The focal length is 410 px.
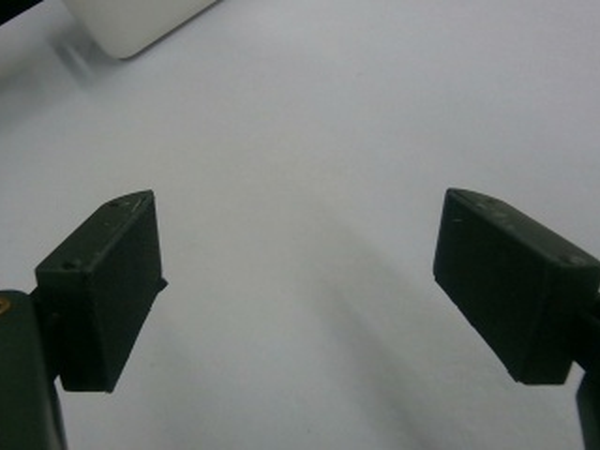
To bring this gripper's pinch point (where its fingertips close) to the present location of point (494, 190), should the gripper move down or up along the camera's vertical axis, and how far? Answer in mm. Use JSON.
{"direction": "up", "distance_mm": 22}

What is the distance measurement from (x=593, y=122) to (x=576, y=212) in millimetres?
53

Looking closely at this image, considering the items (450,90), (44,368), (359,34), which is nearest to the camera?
(44,368)

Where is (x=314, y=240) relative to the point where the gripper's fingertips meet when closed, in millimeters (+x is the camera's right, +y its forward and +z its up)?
(6, 79, -1)

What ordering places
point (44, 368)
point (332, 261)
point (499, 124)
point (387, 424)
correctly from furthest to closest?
point (499, 124) → point (332, 261) → point (387, 424) → point (44, 368)

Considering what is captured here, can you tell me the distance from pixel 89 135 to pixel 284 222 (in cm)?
17.6

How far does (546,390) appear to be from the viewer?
0.14 m

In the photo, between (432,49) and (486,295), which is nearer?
(486,295)

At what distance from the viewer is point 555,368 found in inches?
3.15

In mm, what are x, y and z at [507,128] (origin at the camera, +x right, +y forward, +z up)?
(100, 205, 47)

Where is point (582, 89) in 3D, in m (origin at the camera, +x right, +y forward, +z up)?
(0.137, 0.208, 0.066)

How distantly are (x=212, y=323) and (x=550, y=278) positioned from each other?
0.14 metres

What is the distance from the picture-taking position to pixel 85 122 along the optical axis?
0.958ft

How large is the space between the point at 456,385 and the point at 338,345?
0.04m

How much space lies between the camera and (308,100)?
250mm

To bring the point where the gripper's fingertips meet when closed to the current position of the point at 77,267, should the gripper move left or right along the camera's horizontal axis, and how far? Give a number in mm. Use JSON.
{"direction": "left", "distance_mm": 38}

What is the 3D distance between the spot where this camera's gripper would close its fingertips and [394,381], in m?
0.07

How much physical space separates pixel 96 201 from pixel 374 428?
19.9 cm

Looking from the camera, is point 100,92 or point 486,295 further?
point 100,92

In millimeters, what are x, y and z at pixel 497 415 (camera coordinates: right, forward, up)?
(65, 138, -63)

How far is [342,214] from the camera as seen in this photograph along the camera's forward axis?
0.20m

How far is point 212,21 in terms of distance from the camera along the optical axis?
33.1 centimetres

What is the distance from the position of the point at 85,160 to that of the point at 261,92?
128mm

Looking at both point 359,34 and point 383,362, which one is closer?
point 383,362

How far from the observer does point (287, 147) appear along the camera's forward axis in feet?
0.76

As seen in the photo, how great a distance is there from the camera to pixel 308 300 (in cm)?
17.6

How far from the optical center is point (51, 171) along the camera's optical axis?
0.27m
